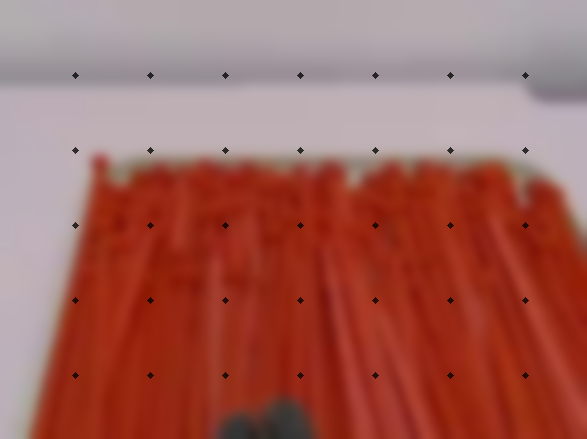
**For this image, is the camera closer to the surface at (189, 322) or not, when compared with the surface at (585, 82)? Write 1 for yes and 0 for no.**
1

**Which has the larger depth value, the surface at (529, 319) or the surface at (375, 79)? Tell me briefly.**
The surface at (375, 79), I'd say.

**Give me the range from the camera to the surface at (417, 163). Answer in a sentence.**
The surface at (417, 163) sits about 18.3 inches away.

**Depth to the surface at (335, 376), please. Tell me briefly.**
Looks like 13.3 inches.

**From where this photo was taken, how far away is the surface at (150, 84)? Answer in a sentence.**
I'd estimate 22.8 inches.

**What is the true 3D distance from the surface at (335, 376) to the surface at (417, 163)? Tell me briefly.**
Looks like 6.7 inches.

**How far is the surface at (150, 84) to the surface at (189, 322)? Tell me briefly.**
10.8 inches or so.

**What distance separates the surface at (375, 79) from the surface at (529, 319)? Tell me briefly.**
~11.1 inches

